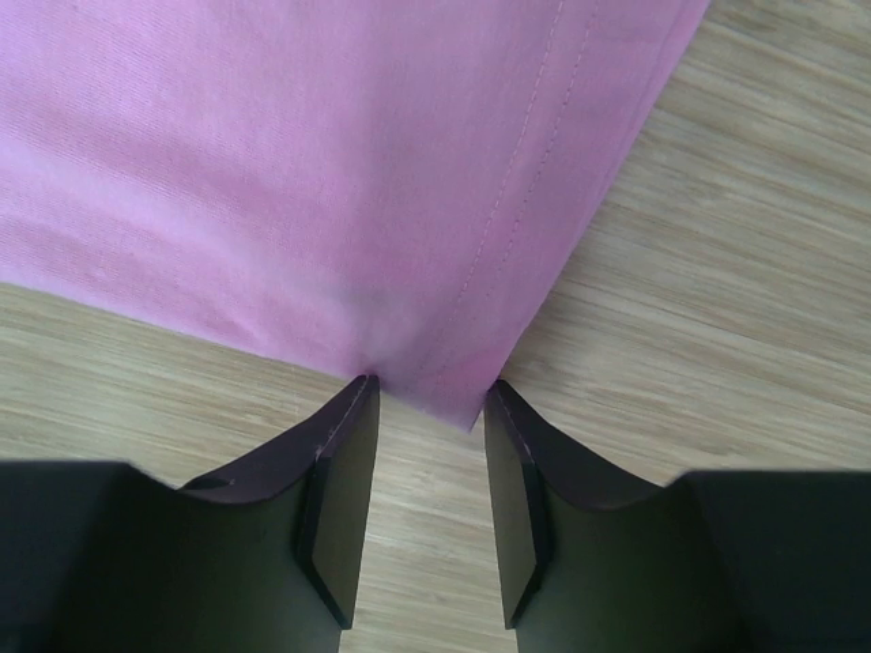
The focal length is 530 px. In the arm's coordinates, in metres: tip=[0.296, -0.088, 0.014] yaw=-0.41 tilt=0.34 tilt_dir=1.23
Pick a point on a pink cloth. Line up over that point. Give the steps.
Pink cloth: pixel (340, 187)
Where the gripper would land: (427, 386)
Offset right in the picture ≈ -0.020 m
Offset up in the picture ≈ 0.057 m
Picture right, in the arm's axes = (cos(yaw), sin(yaw)) = (cos(-0.41), sin(-0.41)) = (0.917, -0.399)
Picture up, in the arm's axes = (-sin(yaw), cos(yaw)) = (0.399, 0.917)
Move = offset right × picture right + offset up × picture up = -0.020 × (0.917, -0.399) + 0.057 × (0.399, 0.917) = (0.004, 0.060) m
New position = tip + move = (0.296, -0.088) + (0.004, 0.060) = (0.300, -0.028) m
Distance to move = √(0.004² + 0.060²) = 0.060 m
Lined up to begin with (within 0.02 m)? 0.060 ≥ 0.02, so no
